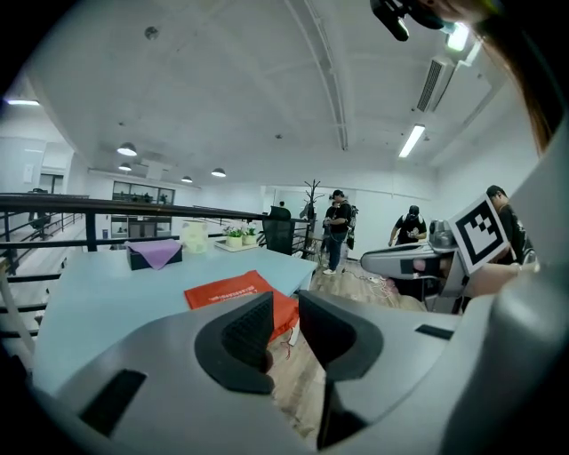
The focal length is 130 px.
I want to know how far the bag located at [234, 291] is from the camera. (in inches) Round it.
approx. 16 inches

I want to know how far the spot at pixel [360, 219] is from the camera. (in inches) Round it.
approx. 144 inches

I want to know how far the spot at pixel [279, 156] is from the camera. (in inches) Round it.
approx. 173 inches

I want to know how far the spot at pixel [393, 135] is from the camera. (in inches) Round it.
approx. 94 inches

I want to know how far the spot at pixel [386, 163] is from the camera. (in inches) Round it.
approx. 124 inches

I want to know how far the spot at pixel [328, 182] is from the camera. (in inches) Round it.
approx. 153 inches

